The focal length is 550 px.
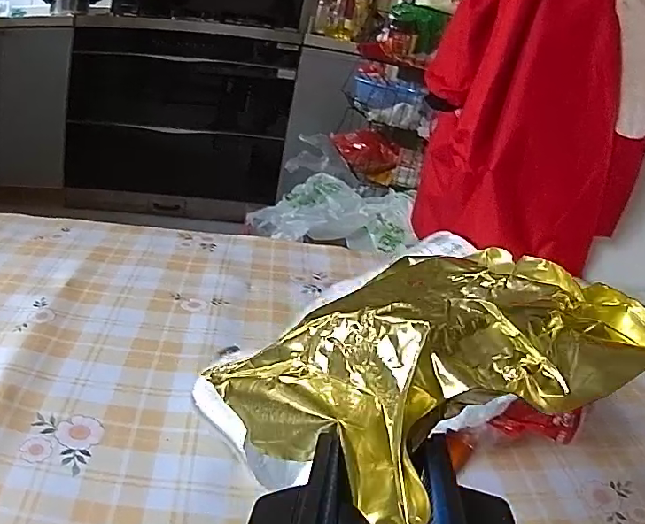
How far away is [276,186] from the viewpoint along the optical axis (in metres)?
2.206

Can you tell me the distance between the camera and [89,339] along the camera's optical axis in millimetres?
487

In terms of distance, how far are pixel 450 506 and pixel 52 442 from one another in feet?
1.193

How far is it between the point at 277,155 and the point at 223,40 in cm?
51.4

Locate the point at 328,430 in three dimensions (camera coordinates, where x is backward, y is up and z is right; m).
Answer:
(-0.117, -0.037, 0.001)

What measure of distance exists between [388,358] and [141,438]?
323 millimetres

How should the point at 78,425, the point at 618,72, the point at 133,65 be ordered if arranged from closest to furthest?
the point at 78,425 < the point at 618,72 < the point at 133,65

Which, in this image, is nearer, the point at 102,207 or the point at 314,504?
the point at 314,504

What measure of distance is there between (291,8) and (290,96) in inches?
22.97

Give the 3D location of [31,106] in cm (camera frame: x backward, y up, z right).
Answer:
(-192.0, 64.1, -118.2)

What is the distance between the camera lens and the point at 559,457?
0.430 metres

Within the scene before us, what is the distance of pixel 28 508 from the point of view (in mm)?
296

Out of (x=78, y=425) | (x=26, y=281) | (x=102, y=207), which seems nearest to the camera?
(x=78, y=425)

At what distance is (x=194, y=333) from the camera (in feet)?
1.739

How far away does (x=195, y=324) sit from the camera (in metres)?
0.546

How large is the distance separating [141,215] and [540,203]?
1721 mm

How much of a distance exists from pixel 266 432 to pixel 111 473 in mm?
270

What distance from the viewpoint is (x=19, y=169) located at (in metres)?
2.013

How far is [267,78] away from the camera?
6.660ft

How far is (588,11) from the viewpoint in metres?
0.670

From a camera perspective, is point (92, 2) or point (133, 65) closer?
point (133, 65)

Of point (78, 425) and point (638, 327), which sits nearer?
point (638, 327)

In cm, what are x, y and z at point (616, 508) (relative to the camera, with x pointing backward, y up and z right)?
(-37.2, -20.3, 24.2)
